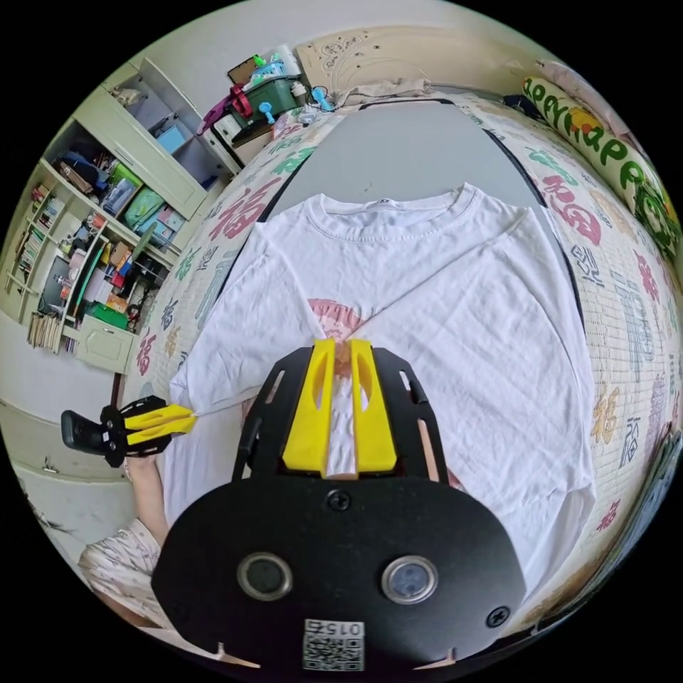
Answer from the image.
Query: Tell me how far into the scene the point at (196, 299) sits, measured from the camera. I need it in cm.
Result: approximately 56.6 cm
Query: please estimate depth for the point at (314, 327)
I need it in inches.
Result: approximately 14.0 in
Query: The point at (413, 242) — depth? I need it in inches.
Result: approximately 13.3 in
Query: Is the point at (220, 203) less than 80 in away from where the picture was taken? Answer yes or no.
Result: yes
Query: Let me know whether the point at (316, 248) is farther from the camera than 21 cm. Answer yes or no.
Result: yes
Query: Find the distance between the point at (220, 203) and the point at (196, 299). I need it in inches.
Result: approximately 30.1 in
